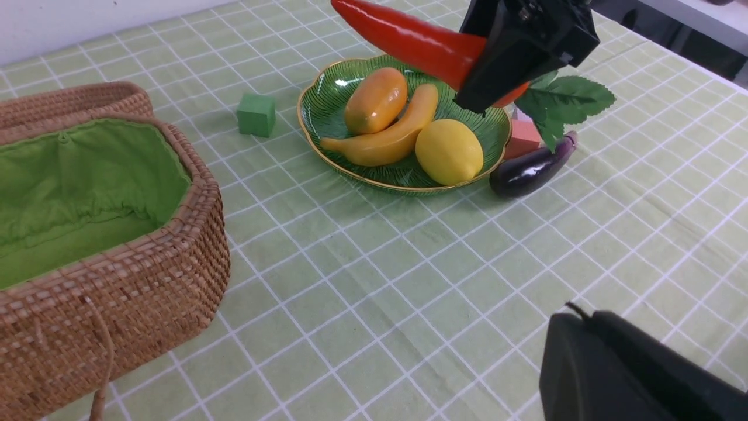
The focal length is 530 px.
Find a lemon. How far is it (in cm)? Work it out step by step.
Pixel: (450, 151)
Edge pixels: (430, 124), (468, 181)
Size in the image = √((468 - 430)² + (181 - 124)²) = 69 px
Real size ≈ 7.2 cm
Distance = focal length × real size / size in the image = 530 × 7.2 / 69 = 55.3 cm
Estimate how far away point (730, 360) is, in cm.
50.1
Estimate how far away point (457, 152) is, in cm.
54.5
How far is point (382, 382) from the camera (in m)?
0.442
